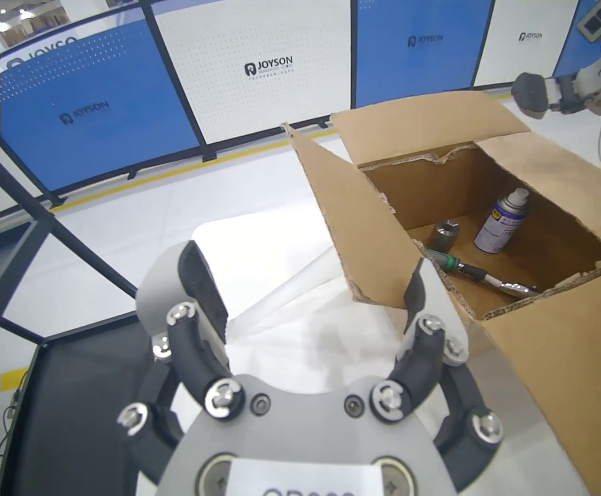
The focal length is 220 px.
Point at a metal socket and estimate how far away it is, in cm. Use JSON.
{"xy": [446, 233], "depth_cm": 32.3}
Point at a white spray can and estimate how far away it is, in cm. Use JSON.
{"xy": [501, 221], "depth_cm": 31.8}
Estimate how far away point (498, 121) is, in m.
0.326
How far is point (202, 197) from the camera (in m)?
1.700
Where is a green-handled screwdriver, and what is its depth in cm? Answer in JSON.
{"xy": [470, 272], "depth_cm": 32.3}
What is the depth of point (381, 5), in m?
1.647
